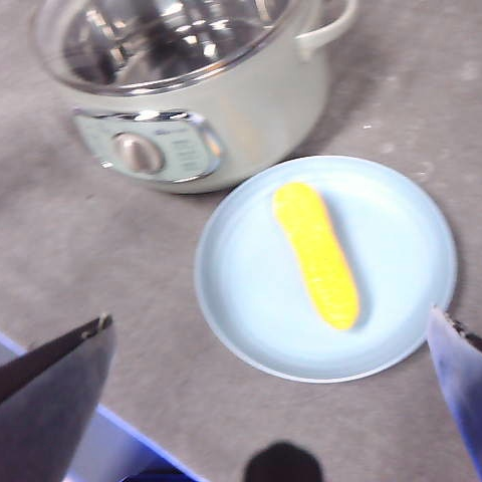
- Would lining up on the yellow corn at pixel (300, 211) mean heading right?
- yes
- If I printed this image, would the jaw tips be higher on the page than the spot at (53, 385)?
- yes
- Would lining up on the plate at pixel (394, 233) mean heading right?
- yes
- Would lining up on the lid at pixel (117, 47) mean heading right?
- no
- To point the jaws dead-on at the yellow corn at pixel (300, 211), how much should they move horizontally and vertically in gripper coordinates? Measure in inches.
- right 0.8 inches, then down 1.5 inches
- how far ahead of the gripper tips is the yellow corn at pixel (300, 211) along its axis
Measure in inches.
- approx. 9.0 inches
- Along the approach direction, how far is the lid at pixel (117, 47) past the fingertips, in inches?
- approx. 14.9 inches
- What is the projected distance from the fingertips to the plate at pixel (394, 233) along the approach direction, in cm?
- approx. 23.5 centimeters
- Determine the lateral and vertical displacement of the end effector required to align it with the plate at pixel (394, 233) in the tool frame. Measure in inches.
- right 3.9 inches, then down 2.3 inches
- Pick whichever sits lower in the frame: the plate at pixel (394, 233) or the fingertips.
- the fingertips
